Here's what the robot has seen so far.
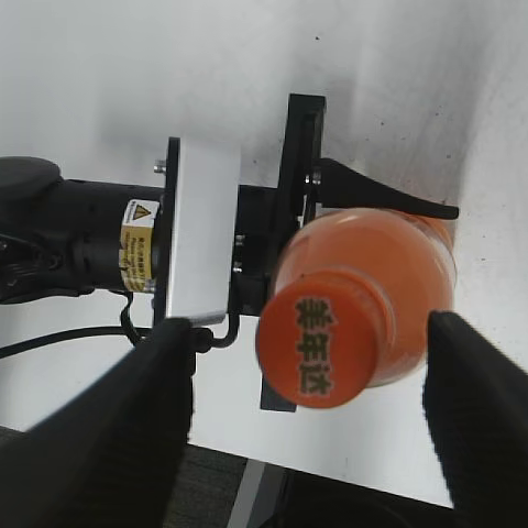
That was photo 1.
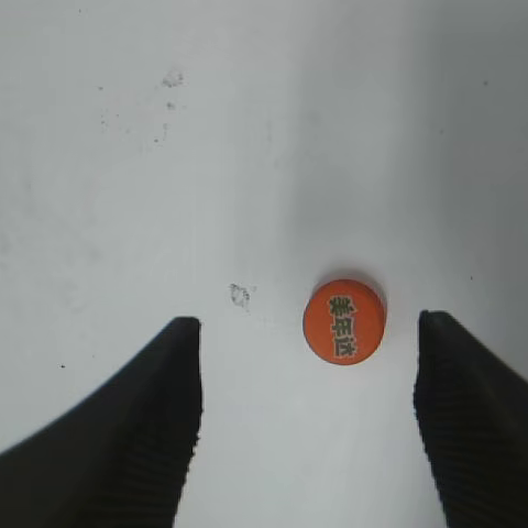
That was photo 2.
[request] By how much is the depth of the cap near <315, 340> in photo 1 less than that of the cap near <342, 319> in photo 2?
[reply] 6.3 centimetres
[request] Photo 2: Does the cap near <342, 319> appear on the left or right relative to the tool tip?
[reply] right
